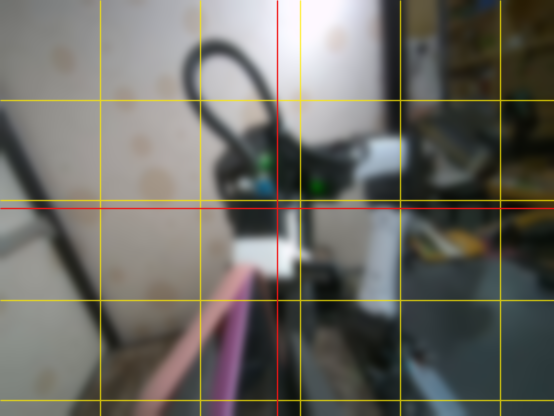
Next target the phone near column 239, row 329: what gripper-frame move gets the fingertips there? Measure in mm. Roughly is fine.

4 millimeters left, 13 millimeters up, 3 millimeters back.

